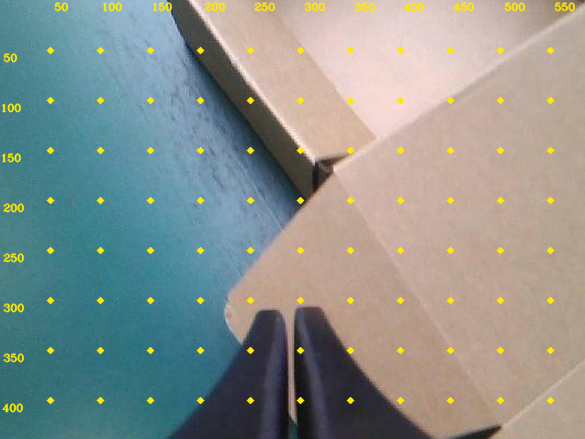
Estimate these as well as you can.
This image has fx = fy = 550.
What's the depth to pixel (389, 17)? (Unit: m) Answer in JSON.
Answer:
{"result_m": 0.428}
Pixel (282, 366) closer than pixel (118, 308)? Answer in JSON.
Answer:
{"result": true}
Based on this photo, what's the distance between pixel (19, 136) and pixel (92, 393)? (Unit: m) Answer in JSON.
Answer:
{"result_m": 0.200}
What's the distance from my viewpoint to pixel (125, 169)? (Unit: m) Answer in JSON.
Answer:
{"result_m": 0.406}
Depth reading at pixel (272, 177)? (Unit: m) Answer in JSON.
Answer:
{"result_m": 0.401}
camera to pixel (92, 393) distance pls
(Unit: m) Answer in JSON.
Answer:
{"result_m": 0.365}
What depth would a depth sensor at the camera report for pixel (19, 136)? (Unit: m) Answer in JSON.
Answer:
{"result_m": 0.416}
